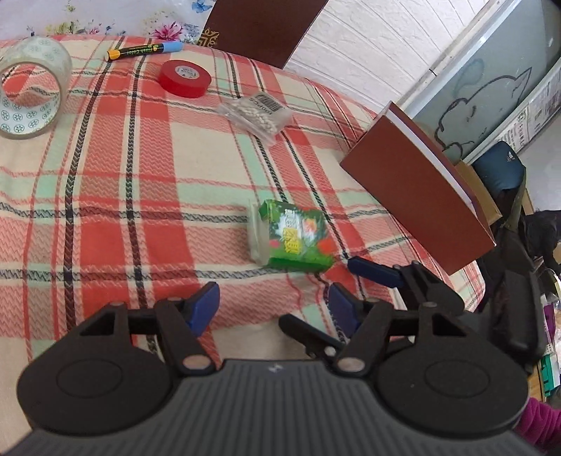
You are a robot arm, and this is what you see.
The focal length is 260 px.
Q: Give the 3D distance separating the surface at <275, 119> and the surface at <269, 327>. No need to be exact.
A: Somewhere around 23 cm.
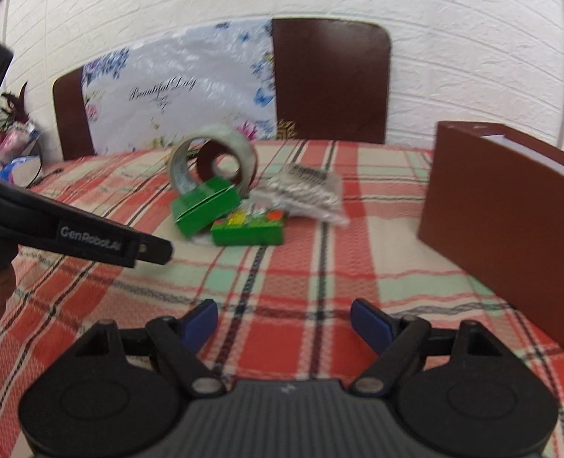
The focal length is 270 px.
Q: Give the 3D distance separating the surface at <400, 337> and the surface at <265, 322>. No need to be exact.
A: Somewhere around 9 cm.
